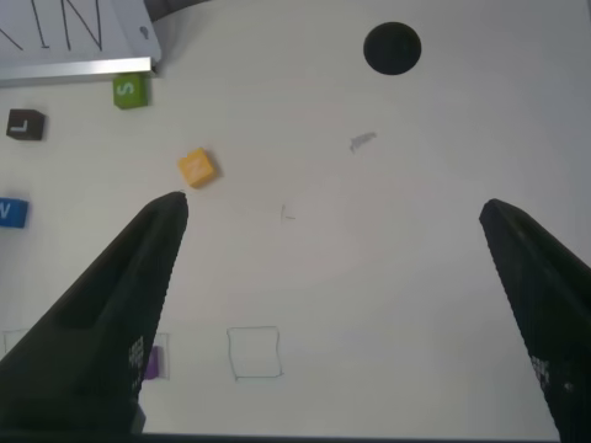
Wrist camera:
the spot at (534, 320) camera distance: 0.097 m
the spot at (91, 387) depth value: 0.072 m
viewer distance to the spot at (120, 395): 0.083 m
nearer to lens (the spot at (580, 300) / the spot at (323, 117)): the spot at (580, 300)
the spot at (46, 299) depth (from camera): 0.411 m
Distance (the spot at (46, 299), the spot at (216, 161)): 0.225 m
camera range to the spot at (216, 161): 0.414 m
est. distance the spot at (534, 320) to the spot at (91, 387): 0.099 m
